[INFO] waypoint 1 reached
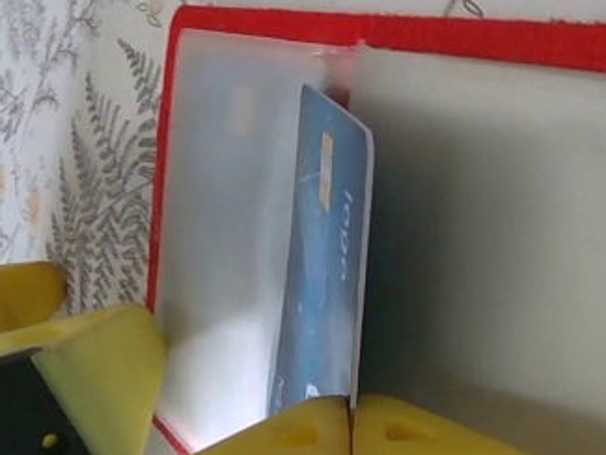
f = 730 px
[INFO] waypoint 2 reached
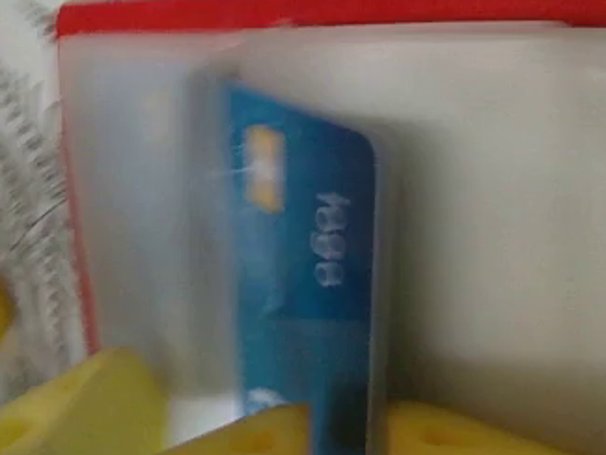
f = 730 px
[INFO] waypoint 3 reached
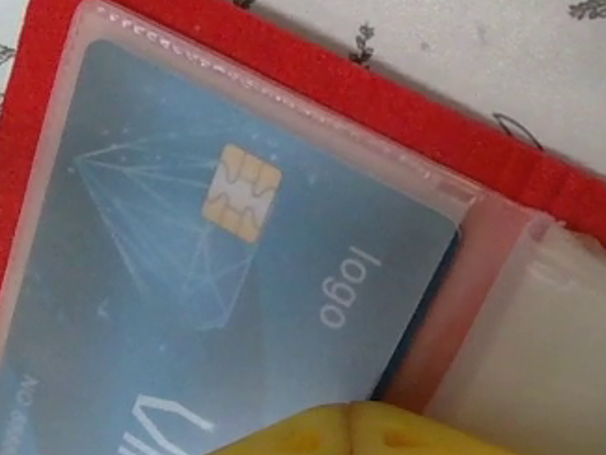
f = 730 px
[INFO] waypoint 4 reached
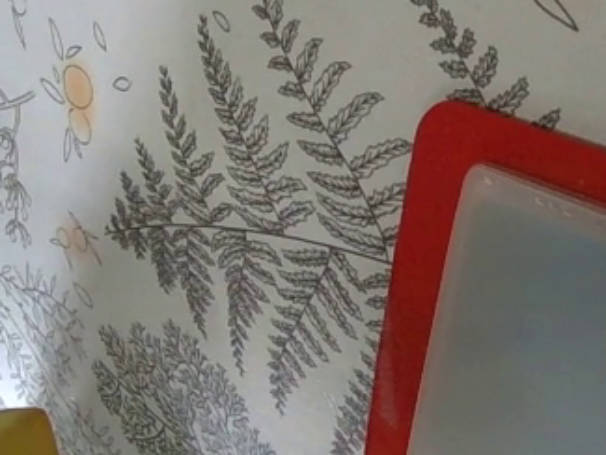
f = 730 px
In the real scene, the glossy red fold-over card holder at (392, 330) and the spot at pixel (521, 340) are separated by 26 millimetres, point to point.
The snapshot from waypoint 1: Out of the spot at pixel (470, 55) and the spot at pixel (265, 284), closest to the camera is the spot at pixel (470, 55).
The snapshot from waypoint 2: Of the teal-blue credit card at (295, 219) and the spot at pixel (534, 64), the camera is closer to the spot at pixel (534, 64).
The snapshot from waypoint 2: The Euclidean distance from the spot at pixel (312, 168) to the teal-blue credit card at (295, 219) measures 8 millimetres.
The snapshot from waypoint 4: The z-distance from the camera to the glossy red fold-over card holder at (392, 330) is 125 millimetres.
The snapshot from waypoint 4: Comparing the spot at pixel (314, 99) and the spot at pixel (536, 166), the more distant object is the spot at pixel (314, 99).
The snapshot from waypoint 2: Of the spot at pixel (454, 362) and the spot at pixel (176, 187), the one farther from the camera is the spot at pixel (176, 187).
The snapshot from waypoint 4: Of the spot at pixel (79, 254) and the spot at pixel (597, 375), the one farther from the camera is the spot at pixel (79, 254).
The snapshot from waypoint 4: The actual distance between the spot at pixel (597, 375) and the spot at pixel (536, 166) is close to 29 millimetres.
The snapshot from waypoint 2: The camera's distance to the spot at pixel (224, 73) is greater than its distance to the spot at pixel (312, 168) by 20 millimetres.
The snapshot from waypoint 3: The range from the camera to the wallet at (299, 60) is 90 millimetres.
